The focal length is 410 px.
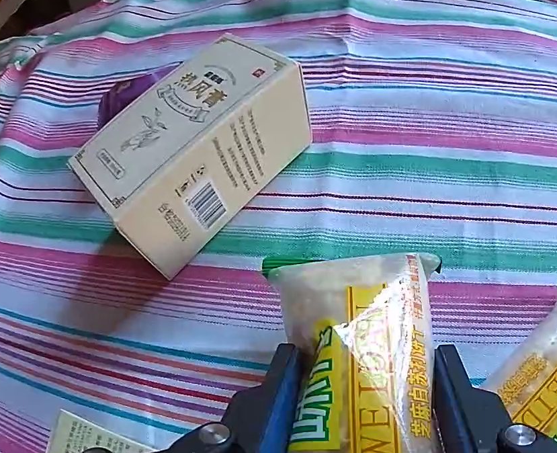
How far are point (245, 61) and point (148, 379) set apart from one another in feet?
0.44

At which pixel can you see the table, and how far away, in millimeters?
(502,126), 181 millimeters

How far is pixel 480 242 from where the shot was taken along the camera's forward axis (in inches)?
6.05

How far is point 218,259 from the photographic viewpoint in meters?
0.17

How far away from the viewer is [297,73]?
16.0cm

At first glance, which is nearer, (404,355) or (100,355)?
(404,355)

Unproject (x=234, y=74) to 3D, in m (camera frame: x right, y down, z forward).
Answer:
(-0.020, -0.062, 0.162)

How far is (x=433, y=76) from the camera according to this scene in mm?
206

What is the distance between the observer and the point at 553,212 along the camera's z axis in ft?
0.50

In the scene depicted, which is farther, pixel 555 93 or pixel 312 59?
pixel 312 59

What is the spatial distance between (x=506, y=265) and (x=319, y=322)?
88 millimetres

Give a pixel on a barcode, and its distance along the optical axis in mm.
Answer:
(205, 204), 167 mm

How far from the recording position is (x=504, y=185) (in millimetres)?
165

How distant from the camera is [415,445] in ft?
0.27

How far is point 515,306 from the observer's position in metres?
0.14

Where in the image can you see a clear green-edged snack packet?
(367, 382)

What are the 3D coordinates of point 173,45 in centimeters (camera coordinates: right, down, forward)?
(-8.1, -12.9, 27.3)

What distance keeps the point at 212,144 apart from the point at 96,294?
0.09 m

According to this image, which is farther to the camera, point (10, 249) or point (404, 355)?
point (10, 249)

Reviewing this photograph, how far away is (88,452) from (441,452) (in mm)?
81
